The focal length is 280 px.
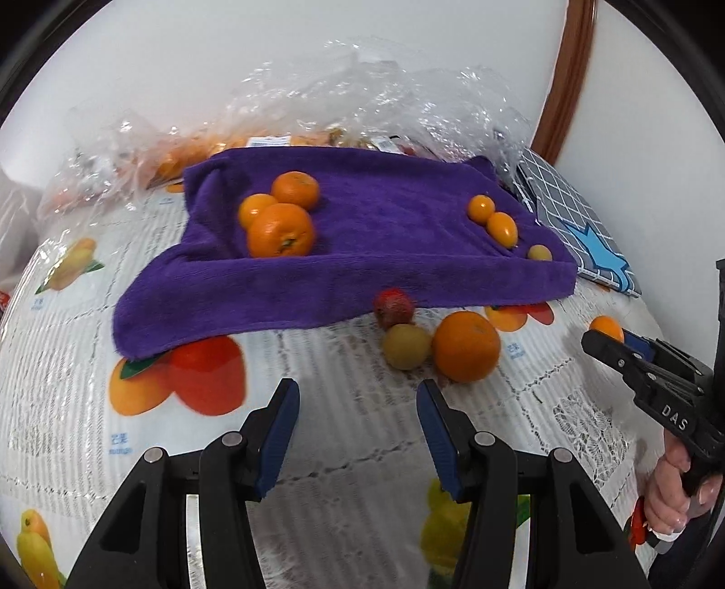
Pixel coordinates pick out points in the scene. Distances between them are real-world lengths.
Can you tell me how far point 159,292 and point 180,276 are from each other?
14mm

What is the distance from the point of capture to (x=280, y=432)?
0.085 meters

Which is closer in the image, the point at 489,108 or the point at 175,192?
the point at 175,192

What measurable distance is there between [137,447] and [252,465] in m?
0.082

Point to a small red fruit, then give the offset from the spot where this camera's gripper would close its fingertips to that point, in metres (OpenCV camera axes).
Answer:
(393,309), offset (0.019, -0.038, 0.020)

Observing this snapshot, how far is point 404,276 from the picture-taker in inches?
6.15

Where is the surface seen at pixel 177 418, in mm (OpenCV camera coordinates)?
(-86, 49, 105)

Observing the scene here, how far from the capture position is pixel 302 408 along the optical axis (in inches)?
4.89

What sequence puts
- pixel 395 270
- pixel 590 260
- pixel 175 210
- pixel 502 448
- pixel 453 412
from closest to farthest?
pixel 502 448
pixel 453 412
pixel 395 270
pixel 175 210
pixel 590 260

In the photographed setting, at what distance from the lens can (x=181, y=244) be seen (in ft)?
0.412

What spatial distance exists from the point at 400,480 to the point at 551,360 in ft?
0.484

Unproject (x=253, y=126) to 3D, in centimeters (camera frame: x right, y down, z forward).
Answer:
(-13.8, -24.9, 28.9)

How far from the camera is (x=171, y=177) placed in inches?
10.07

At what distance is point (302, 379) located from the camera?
0.443 feet

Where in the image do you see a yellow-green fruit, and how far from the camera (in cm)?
[407, 347], 13.8 cm

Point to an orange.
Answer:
[606,327]

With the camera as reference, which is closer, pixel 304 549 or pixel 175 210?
pixel 304 549

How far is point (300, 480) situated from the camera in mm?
101

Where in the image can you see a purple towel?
[375,253]

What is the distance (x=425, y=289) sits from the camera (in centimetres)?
16.7

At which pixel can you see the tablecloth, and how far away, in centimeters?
(345, 444), 11.6 centimeters

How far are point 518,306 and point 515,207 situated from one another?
6.21 inches
